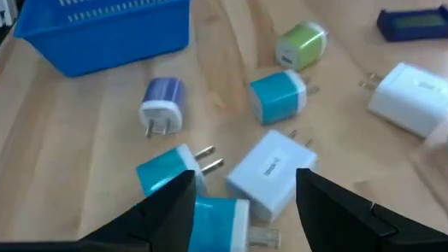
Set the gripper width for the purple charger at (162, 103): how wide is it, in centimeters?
3.3 cm, roughly.
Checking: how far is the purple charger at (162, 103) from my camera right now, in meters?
Depth: 0.198 m.
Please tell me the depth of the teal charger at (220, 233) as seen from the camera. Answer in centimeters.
Maybe 13.9 cm.
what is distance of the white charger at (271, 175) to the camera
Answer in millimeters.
162 mm or so.
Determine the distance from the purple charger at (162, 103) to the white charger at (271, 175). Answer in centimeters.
Around 9.2 cm.
